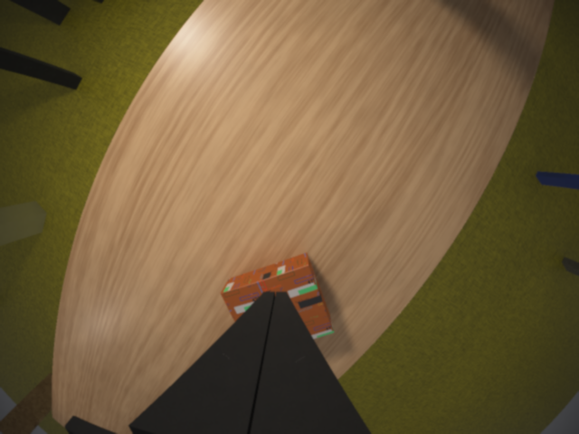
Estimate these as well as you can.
(1) Guess how far the box near column 282, row 279 is from the lens.
Solution: ~32.9 centimetres
(2) Work out how far point column 331, row 326 is from the box near column 282, row 279.
Solution: ~9.6 centimetres
(3) What's the depth to point column 99, row 345?
Solution: ~42.2 centimetres
(4) I need to know which of point column 331, row 326 and point column 115, row 391 is farther from the camera.
Solution: Point column 115, row 391
(5) Please report the distance between the lens and point column 485, row 286.
Solution: ~124.3 centimetres
(6) Is it the case that point column 152, row 372 is closer to the camera than point column 289, row 42?
Solution: No
(7) Need depth of point column 537, row 346 from the camera.
Solution: ~133.8 centimetres
